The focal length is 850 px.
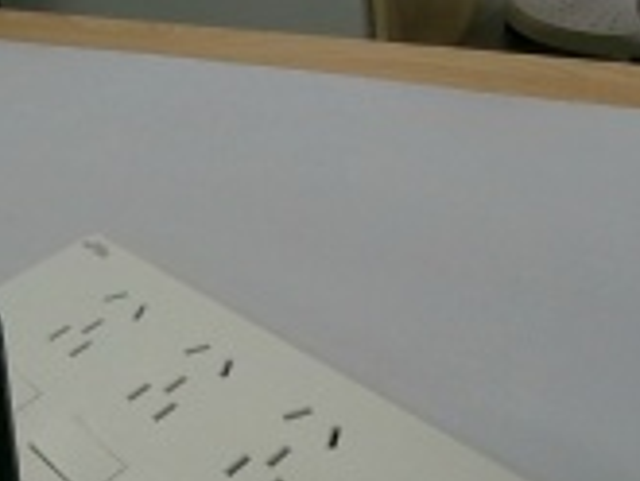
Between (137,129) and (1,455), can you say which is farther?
(137,129)

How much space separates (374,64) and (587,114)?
15.5 cm

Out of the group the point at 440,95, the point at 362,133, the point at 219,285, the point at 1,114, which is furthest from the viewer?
the point at 1,114

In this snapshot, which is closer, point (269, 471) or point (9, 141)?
point (269, 471)

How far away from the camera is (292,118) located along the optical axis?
1.425 feet

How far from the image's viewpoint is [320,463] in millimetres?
215

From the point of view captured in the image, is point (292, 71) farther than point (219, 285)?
Yes

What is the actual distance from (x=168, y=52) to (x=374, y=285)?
303 mm

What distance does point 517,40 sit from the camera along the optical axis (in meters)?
1.85

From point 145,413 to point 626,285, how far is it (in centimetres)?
17.3

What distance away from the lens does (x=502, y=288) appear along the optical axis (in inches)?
11.99

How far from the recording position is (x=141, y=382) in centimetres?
24.6

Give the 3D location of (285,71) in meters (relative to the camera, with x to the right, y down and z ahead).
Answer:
(-0.020, -0.095, 0.482)

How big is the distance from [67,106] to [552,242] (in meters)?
0.29

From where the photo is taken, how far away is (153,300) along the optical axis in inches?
10.97

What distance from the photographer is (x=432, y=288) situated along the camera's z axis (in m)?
0.31

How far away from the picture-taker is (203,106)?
457mm

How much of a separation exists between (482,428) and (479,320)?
0.05 m

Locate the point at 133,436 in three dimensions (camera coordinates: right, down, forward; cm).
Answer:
(-5.1, 5.4, 22.9)

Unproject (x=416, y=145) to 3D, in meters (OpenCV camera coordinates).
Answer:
(0.045, -0.044, 0.396)

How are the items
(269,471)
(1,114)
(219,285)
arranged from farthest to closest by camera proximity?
(1,114)
(219,285)
(269,471)

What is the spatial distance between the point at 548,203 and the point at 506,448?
133mm

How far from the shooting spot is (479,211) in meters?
0.35
